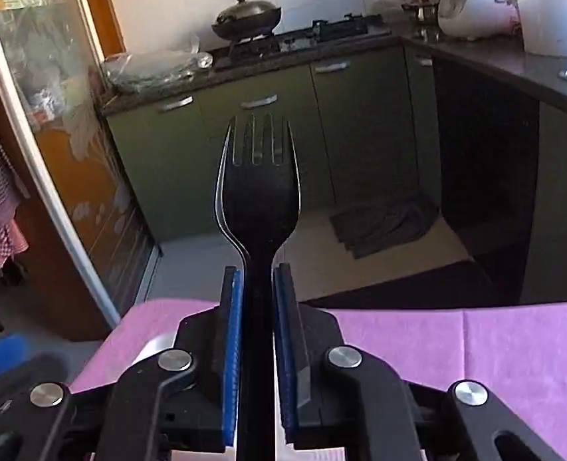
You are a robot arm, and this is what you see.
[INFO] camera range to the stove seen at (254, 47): 5.5 feet
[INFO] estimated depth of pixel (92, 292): 4.2 feet
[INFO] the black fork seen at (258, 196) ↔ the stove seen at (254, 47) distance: 5.7 feet
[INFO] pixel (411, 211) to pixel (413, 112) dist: 1.5 feet
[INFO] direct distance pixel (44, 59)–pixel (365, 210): 5.0 feet
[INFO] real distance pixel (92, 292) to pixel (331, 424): 4.6 feet
